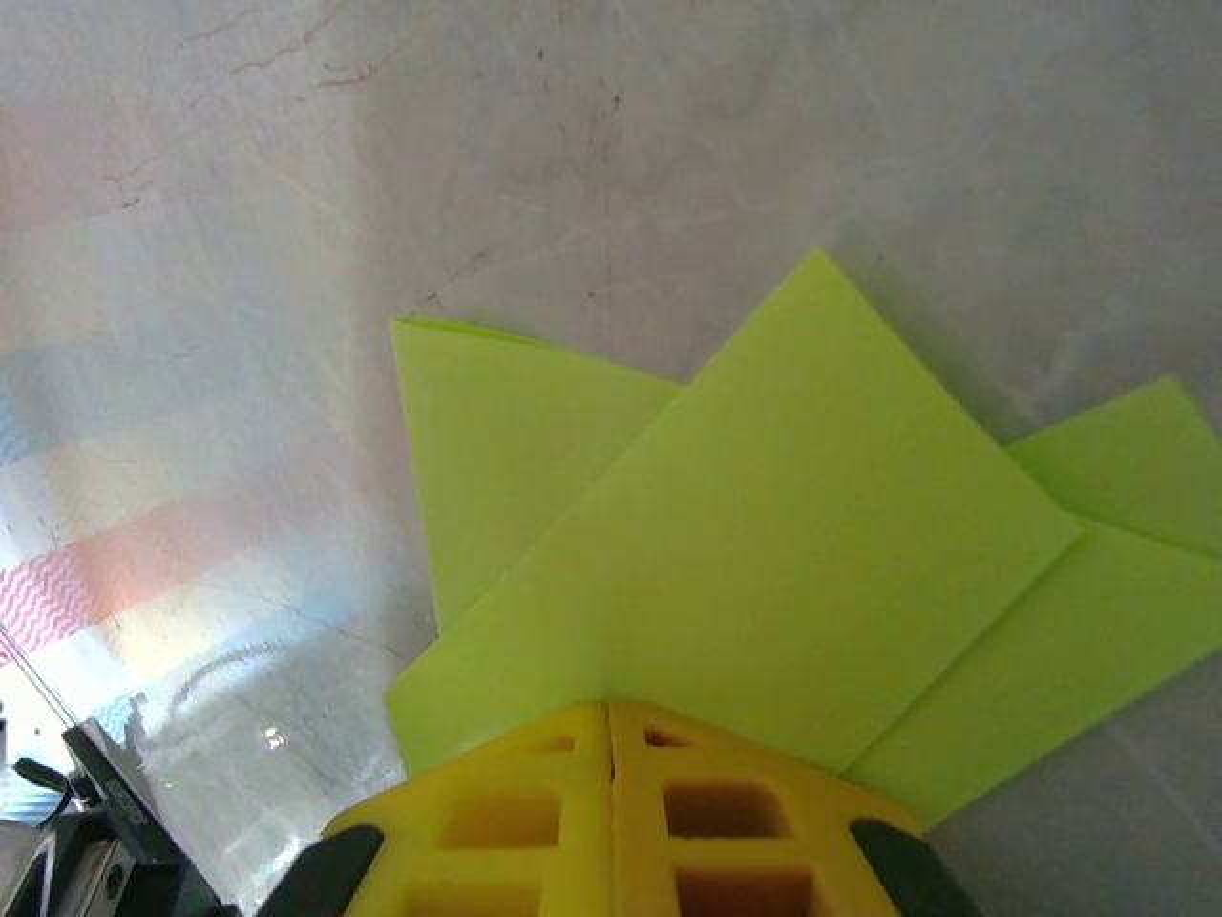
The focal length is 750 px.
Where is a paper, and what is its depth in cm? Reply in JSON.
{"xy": [808, 535], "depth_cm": 6.4}
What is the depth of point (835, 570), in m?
0.06
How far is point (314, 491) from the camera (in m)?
0.12
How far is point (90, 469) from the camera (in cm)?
21.5
